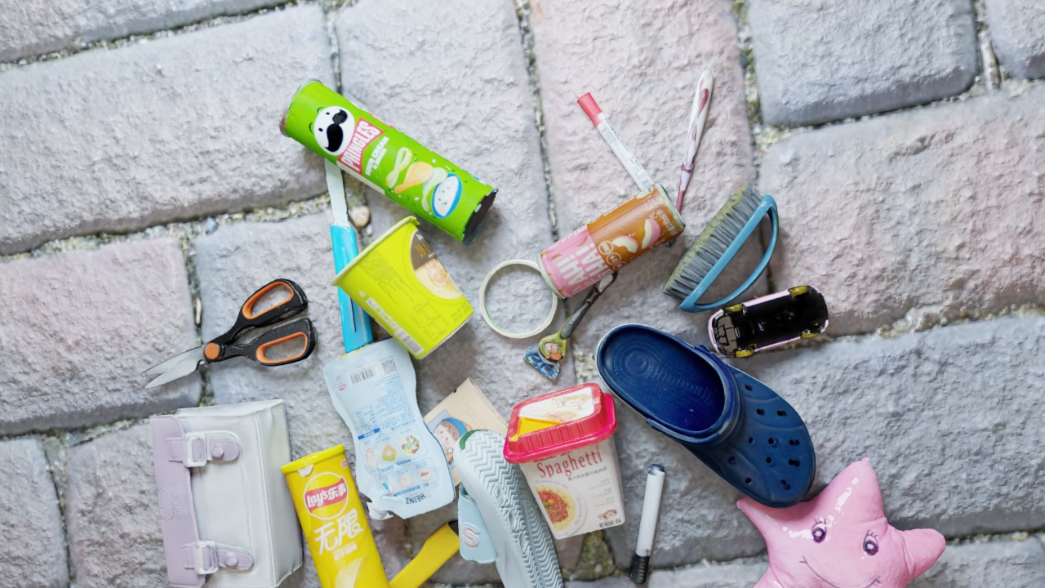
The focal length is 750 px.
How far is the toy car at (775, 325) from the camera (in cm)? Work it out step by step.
Edges: (709, 339), (826, 306)
Physical span across the view: about 12.4 cm
Span in the image = sqrt((826 - 709)^2 + (339 - 306)^2) = 122 px
Distance = focal length * physical span / span in the image = 750 * 12.4 / 122 = 76.2 cm
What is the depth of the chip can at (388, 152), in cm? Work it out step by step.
Edges: (290, 100), (486, 218)
Physical span across the view: about 24.4 cm
Span in the image = sqrt((486 - 290)^2 + (218 - 100)^2) = 229 px
Distance = focal length * physical span / span in the image = 750 * 24.4 / 229 = 79.9 cm
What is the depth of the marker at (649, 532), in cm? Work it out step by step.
Edges: (658, 463), (636, 584)
Physical span across the view: about 13.2 cm
Span in the image = sqrt((658 - 636)^2 + (584 - 463)^2) = 123 px
Distance = focal length * physical span / span in the image = 750 * 13.2 / 123 = 80.5 cm
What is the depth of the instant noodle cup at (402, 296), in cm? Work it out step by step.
Edges: (369, 244), (448, 339)
Physical span across the view: about 13.0 cm
Span in the image = sqrt((448 - 369)^2 + (339 - 244)^2) = 124 px
Distance = focal length * physical span / span in the image = 750 * 13.0 / 124 = 78.6 cm
